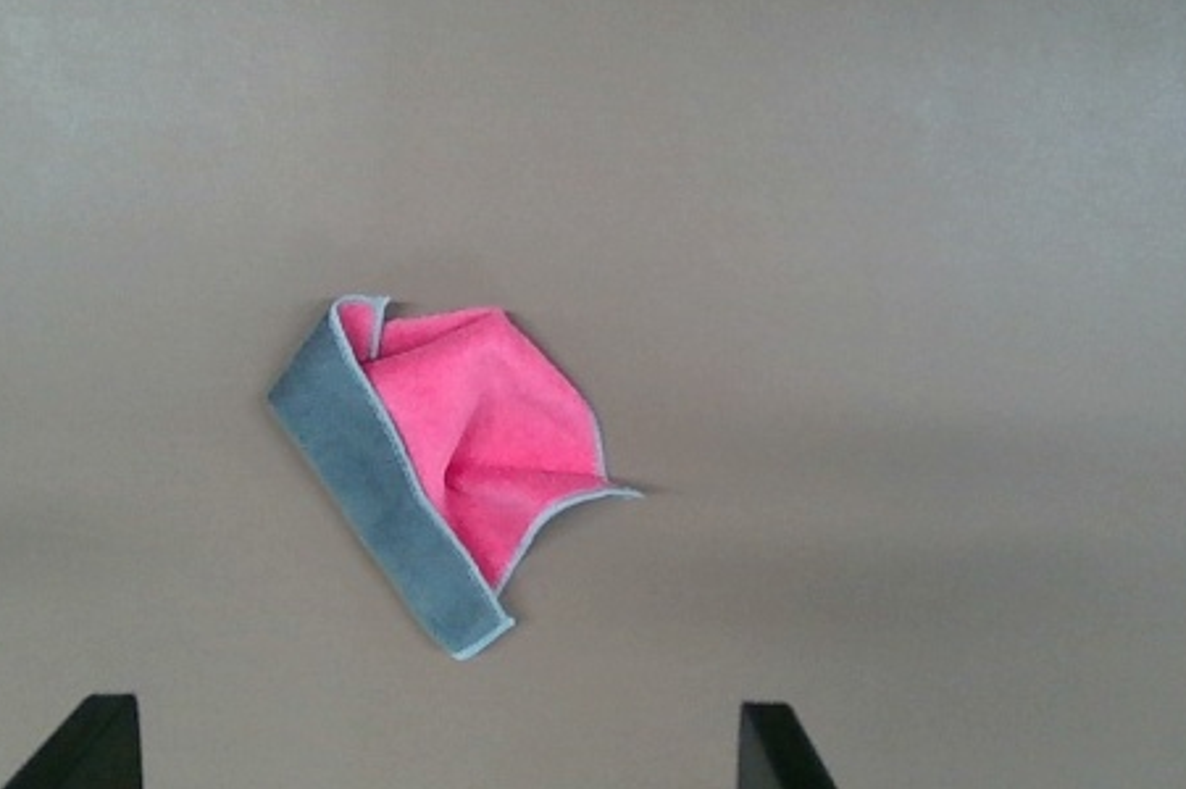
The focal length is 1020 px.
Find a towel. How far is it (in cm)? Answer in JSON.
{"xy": [443, 432], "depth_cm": 55.1}
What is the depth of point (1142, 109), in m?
0.56
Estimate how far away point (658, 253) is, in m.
0.56
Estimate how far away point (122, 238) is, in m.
0.56
